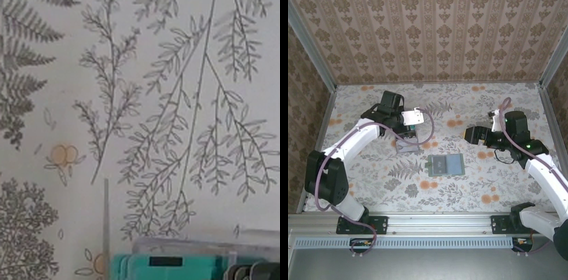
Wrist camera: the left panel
- pixel x=177, y=279 z-depth: 17.9 cm
- estimated depth of pixel x=36, y=191: 28.5 cm
- depth at pixel x=194, y=164: 24.7 cm
- viewer distance to pixel x=162, y=26: 26.2 cm
- dist pixel x=83, y=129 to pixel x=177, y=279: 11.8 cm
- pixel x=249, y=169 camera range: 23.5 cm
- 3D distance between pixel x=194, y=164 and pixel x=144, y=19: 7.4 cm
